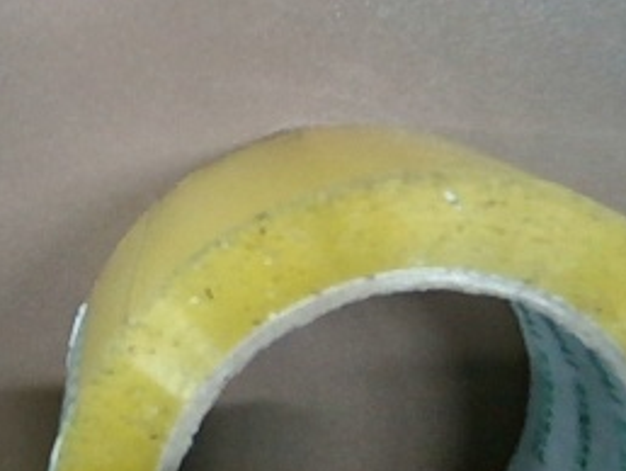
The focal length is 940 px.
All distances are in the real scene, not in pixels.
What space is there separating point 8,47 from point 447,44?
80mm

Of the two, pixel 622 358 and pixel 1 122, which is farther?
pixel 1 122

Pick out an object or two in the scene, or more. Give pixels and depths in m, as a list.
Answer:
- tape [127, 440]: 0.124 m

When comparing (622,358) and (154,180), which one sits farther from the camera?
(154,180)

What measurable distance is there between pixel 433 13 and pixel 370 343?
0.06 metres

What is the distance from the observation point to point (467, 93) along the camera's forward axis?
0.18 metres

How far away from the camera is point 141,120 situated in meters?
0.17

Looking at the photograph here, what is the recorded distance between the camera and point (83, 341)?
15.3 cm

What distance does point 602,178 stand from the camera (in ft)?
0.61

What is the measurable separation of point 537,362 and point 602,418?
0.03m

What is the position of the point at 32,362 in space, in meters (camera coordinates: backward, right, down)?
(-0.174, -0.053, 0.024)

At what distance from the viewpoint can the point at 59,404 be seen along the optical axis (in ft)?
0.58

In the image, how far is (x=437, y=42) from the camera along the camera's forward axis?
0.573ft

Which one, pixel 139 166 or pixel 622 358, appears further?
pixel 139 166

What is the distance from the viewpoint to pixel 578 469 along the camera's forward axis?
17.2 centimetres

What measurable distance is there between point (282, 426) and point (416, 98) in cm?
6.8

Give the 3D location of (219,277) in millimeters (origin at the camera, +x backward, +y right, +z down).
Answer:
(-121, -12, 5)

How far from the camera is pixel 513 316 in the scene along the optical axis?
0.19 metres
